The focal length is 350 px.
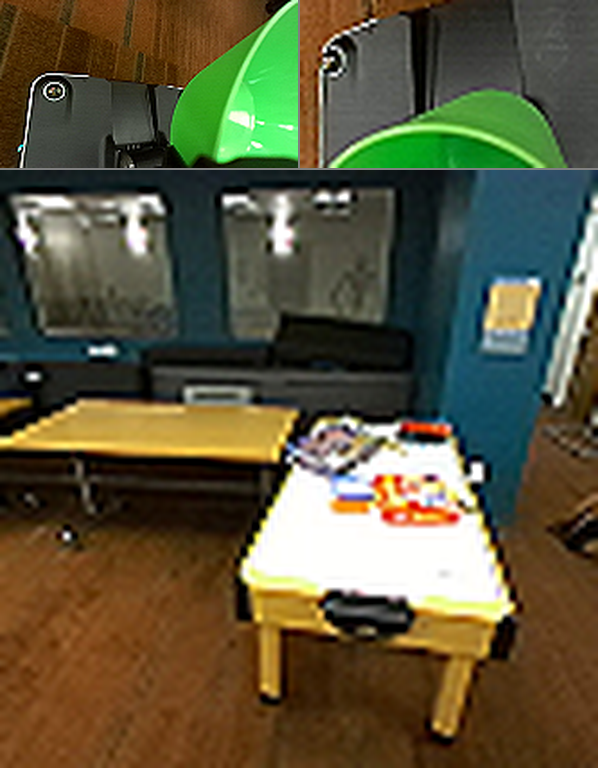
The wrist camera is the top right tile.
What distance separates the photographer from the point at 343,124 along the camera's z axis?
2.177 ft

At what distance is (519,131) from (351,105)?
552mm

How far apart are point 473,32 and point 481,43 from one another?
2.5cm

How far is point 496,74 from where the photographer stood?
521mm

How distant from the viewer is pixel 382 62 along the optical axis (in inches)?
24.18

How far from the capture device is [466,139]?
18.7cm

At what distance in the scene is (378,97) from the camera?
614mm

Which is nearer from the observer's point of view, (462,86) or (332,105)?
(462,86)

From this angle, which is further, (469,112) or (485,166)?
(485,166)

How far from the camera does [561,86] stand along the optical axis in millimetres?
422

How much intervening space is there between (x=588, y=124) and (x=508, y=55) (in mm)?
163

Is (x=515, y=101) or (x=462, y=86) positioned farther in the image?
(x=462, y=86)

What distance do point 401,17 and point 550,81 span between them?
0.938ft

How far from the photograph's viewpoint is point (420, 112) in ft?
1.873

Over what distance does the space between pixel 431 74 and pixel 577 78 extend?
0.258m

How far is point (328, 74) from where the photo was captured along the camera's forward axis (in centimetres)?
67.6

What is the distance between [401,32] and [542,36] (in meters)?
0.251

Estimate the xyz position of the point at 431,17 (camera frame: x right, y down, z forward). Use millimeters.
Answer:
(-29, -117, 610)

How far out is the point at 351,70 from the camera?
2.148 feet

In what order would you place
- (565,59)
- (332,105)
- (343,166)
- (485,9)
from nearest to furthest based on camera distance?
(343,166)
(565,59)
(485,9)
(332,105)

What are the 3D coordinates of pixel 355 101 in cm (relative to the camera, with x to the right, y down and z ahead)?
(-16.0, 2.9, 64.9)

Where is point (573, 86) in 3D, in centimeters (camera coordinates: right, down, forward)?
(15.5, 0.3, 41.4)

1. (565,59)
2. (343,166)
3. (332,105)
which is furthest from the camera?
(332,105)
